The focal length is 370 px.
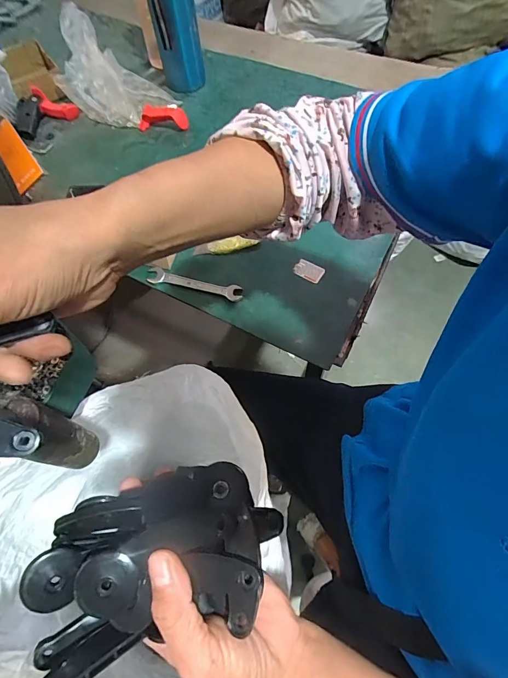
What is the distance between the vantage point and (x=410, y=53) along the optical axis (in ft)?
4.87

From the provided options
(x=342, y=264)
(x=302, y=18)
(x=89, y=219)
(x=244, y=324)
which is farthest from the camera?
(x=302, y=18)

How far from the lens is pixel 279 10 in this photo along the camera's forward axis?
1.25 m

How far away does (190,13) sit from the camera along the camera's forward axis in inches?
23.42

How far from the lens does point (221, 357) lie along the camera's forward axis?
1319 mm

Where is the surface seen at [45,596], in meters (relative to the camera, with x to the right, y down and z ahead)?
(-0.118, 0.146, 0.208)

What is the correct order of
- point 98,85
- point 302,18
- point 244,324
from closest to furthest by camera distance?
point 244,324 < point 98,85 < point 302,18

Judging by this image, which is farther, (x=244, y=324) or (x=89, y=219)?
(x=244, y=324)

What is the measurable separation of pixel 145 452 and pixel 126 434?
5.6cm

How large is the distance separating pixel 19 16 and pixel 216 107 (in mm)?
380

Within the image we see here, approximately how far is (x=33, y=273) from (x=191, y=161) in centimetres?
10.7

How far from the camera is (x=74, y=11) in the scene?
58.4 centimetres

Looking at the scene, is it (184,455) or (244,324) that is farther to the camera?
(184,455)

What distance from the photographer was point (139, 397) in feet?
1.57

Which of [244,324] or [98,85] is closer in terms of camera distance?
[244,324]

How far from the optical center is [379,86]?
884 mm

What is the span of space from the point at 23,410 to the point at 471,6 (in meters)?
1.73

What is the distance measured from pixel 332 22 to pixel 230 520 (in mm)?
1770

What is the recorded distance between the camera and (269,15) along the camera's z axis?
1.26 m

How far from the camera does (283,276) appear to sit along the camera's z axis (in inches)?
21.37

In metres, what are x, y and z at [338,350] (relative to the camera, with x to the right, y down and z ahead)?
(0.112, 0.015, 0.489)

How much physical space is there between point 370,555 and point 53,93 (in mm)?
823

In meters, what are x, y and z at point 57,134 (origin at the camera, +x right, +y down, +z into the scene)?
(-0.330, -0.343, 0.619)
